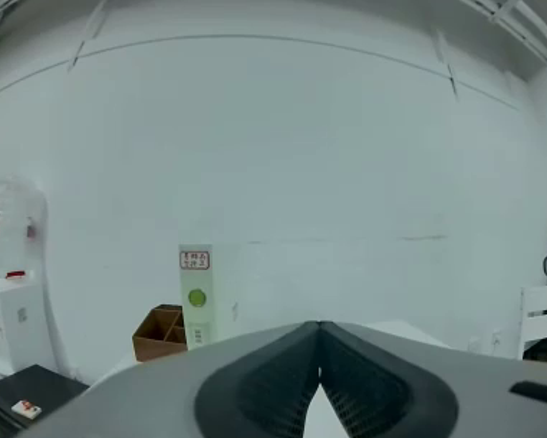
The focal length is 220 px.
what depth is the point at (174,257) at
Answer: Around 89.2 cm.
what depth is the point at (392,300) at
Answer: Around 89.2 cm.
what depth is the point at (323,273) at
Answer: Around 89.9 cm.
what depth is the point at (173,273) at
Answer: Around 88.6 cm.
